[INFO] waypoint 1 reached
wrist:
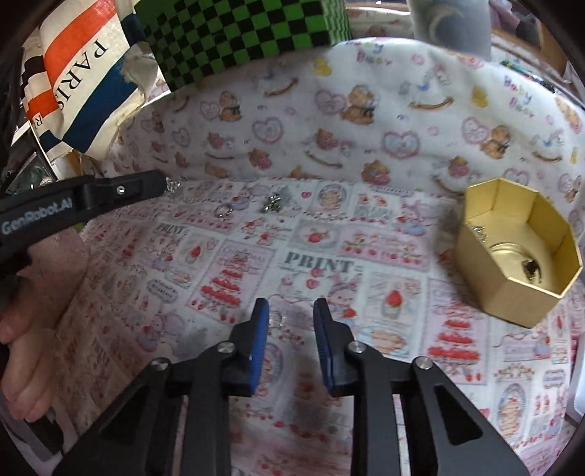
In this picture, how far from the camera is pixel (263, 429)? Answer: About 96mm
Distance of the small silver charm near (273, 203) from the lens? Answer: About 223mm
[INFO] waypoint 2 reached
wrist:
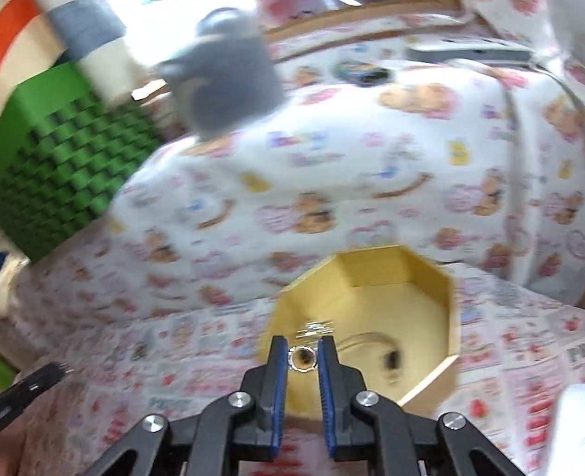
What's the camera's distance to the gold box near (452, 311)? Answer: About 123mm
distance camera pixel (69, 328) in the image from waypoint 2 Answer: About 348mm
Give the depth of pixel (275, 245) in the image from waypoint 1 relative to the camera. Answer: About 186mm
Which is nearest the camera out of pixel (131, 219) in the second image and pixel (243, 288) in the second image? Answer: Pixel (131, 219) in the second image
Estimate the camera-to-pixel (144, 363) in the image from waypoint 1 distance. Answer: About 133mm
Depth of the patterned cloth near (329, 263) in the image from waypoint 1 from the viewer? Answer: About 163mm
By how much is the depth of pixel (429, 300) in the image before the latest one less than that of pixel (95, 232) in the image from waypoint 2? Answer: 89mm
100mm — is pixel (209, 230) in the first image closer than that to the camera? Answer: Nope
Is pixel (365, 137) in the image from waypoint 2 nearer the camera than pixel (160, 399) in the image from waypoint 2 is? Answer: Yep
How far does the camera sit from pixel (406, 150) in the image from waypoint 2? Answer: About 150mm
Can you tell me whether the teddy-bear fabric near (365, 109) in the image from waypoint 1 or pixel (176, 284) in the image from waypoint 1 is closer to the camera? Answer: The teddy-bear fabric near (365, 109) in the image from waypoint 1
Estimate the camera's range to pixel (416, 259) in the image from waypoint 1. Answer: About 149mm
